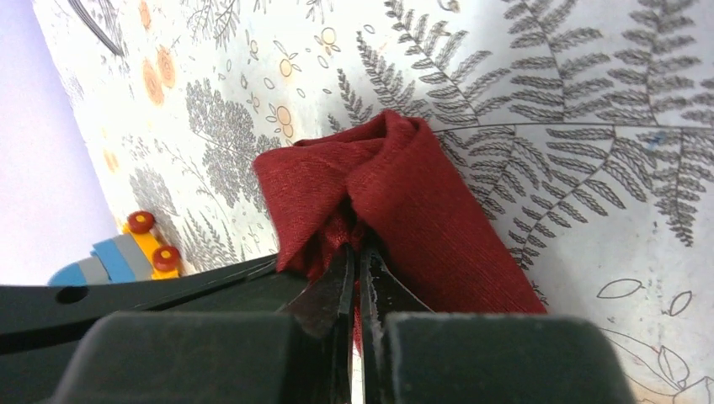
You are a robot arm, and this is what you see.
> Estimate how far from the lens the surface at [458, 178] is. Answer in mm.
115
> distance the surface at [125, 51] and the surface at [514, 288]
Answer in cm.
36.0
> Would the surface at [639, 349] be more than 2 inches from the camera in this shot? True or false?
True
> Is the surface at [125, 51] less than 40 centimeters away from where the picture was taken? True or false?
True
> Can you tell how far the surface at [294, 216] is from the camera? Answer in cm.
12.7
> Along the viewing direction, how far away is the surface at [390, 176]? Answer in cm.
10.9
